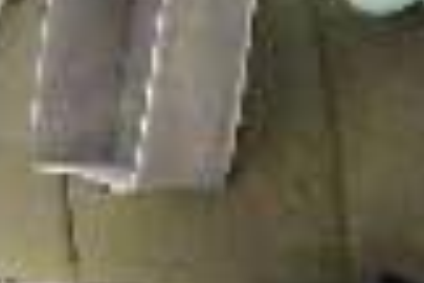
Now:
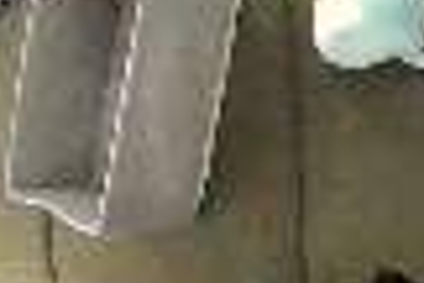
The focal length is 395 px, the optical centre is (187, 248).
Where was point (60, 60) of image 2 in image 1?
[82, 28]
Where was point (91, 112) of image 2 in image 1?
[113, 80]
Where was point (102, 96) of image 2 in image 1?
[122, 65]
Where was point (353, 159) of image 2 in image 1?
[385, 104]
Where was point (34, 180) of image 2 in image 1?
[58, 150]
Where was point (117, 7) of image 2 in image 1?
out of view
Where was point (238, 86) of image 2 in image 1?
[263, 42]
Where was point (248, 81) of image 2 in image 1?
[273, 36]
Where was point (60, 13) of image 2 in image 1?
out of view
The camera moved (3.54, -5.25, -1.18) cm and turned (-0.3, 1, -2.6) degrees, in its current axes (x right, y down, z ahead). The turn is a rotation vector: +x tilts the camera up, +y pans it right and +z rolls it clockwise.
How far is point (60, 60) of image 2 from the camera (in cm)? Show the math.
In image 1: (82, 28)
Lens distortion: too large to triangulate
Estimated depth ≈ 54.0 cm
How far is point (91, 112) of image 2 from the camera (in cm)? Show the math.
In image 1: (113, 80)
Lens distortion: too large to triangulate
Estimated depth ≈ 61.5 cm
